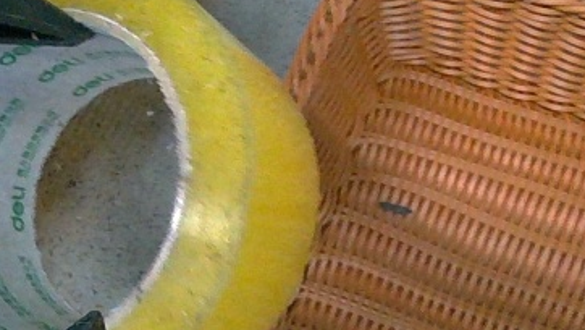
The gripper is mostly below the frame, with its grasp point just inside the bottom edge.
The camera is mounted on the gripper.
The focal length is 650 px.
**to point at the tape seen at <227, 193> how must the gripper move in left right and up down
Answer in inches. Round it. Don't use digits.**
left by one inch / up by zero inches

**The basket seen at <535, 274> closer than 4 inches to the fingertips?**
no

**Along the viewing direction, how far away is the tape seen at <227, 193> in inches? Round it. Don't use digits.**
five inches

